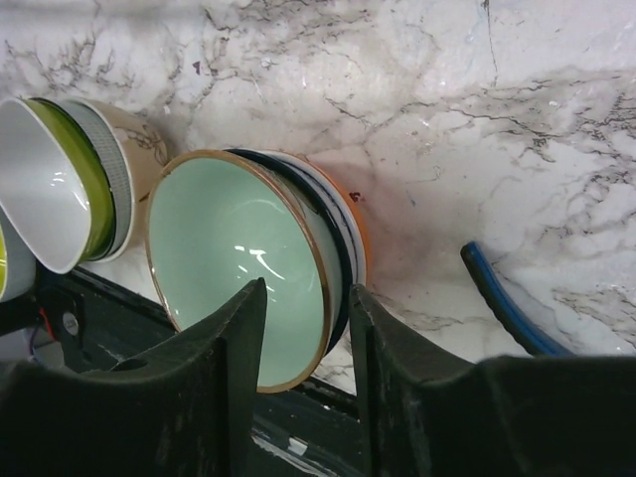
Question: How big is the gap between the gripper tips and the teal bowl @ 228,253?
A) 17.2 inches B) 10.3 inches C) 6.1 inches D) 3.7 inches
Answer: D)

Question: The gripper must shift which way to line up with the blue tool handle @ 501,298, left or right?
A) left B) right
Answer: B)

